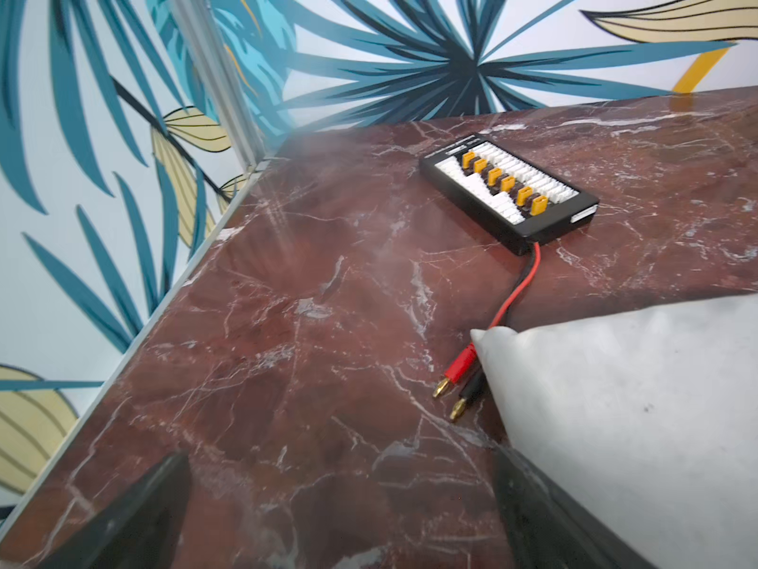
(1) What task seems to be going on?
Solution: Unclear; perhaps picking up a tabletop item
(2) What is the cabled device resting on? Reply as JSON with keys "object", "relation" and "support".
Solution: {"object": "black device with white and yellow connectors", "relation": "on", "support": "reddish-brown marbled surface"}
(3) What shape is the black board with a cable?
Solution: It is a flat rectangular block.
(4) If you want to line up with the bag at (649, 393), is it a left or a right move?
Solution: Right.
